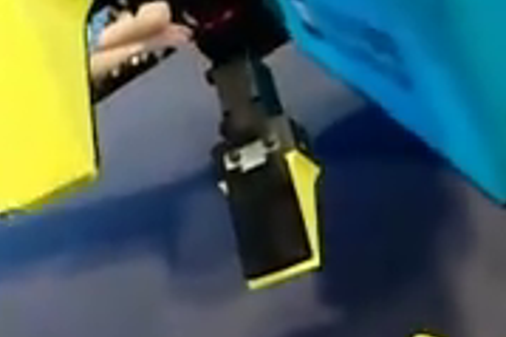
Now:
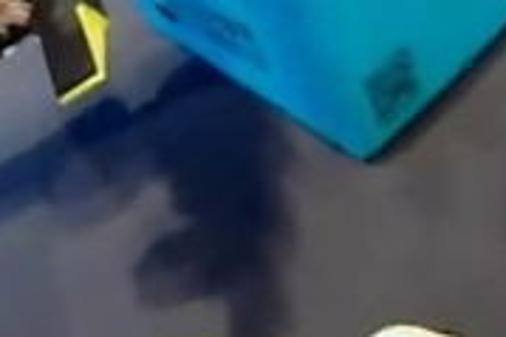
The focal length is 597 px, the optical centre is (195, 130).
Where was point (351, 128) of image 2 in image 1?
[495, 165]
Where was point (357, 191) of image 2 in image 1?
[499, 240]
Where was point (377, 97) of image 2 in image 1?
out of view
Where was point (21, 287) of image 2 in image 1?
[115, 302]
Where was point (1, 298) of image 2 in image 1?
[93, 311]
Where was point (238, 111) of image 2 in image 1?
[376, 141]
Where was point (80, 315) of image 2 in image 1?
out of view
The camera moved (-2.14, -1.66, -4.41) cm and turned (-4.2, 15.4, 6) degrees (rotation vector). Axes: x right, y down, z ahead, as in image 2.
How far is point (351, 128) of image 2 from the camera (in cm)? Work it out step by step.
In image 1: (495, 165)
Lens distortion: too large to triangulate
Estimated depth ~ 37.2 cm
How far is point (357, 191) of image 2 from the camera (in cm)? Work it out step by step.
In image 1: (499, 240)
Lens distortion: too large to triangulate
Estimated depth ~ 37.3 cm
